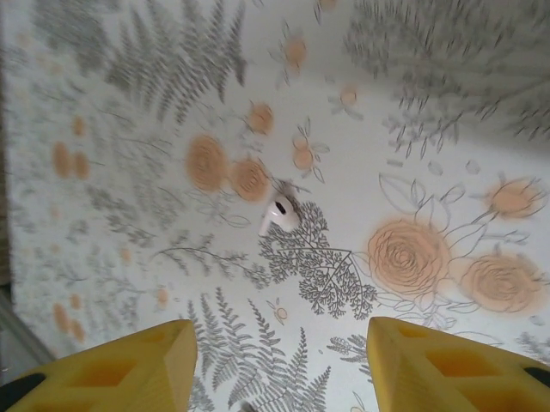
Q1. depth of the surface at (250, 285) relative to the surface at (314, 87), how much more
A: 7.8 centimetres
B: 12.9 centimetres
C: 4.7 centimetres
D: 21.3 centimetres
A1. C

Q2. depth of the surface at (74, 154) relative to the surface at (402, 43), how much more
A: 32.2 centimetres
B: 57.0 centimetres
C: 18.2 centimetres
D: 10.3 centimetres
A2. C

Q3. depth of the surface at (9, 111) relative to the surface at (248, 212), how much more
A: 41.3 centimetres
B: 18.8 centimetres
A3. B

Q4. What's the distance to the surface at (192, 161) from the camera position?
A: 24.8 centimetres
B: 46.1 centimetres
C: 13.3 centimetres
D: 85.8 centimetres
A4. A

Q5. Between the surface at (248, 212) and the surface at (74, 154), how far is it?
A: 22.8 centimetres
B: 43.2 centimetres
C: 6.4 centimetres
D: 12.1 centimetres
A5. A

